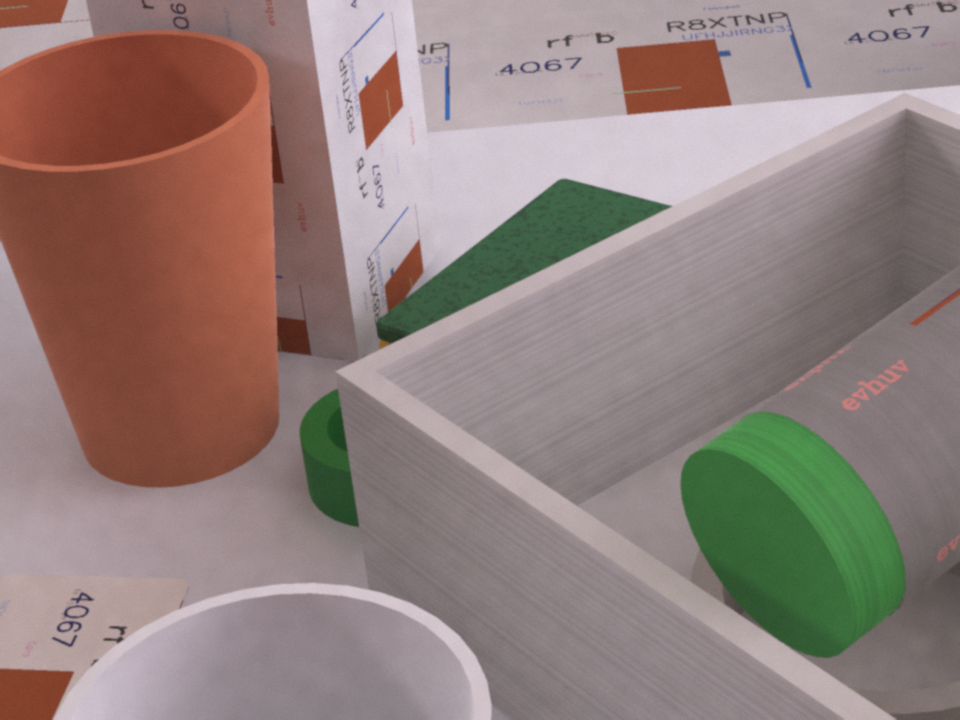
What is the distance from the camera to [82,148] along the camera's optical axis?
62.6cm

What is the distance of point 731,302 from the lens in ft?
1.956

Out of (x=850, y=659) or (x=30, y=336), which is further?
(x=30, y=336)

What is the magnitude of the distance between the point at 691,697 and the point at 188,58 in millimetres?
261

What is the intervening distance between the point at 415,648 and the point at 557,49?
6.440 feet

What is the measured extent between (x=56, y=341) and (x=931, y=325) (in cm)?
25.4

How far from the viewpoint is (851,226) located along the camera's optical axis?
24.27 inches

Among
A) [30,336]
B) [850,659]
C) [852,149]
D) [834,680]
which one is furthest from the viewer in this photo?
[30,336]

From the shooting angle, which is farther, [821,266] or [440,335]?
[821,266]

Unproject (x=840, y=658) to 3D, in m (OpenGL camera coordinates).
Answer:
(0.088, -0.073, -0.528)

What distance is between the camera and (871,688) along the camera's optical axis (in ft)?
1.700

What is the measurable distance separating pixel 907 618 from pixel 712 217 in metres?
0.118

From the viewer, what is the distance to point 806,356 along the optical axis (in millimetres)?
627

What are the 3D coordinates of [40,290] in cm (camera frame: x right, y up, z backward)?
(-11.9, 1.9, -58.3)

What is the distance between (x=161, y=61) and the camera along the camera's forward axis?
619 millimetres

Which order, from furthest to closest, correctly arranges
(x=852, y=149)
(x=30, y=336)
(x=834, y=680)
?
(x=30, y=336) → (x=852, y=149) → (x=834, y=680)

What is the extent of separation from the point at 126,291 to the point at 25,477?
0.086 meters

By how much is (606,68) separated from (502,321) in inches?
69.39

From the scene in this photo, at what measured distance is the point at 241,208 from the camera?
1.897ft

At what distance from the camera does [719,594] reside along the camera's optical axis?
0.515 m

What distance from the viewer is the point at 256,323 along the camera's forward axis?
1.983ft

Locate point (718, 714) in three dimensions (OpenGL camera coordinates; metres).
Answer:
(0.049, -0.073, -0.444)
